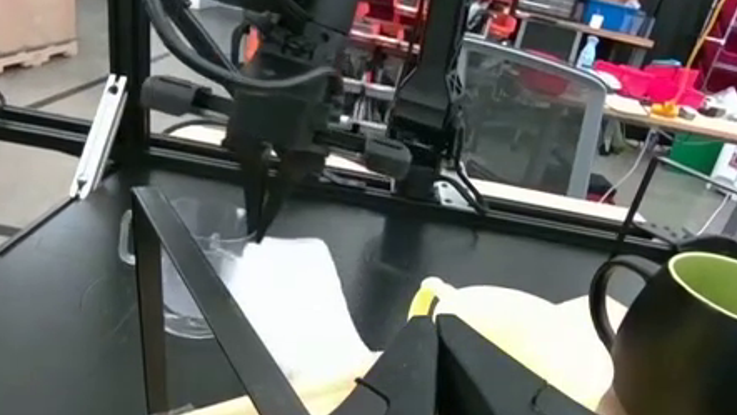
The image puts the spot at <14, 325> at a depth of 383 millimetres.
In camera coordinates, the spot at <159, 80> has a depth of 354 millimetres.
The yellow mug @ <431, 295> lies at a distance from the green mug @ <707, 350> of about 154 millimetres.
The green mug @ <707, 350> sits 285 millimetres from the camera.
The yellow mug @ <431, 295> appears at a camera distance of 295 millimetres.
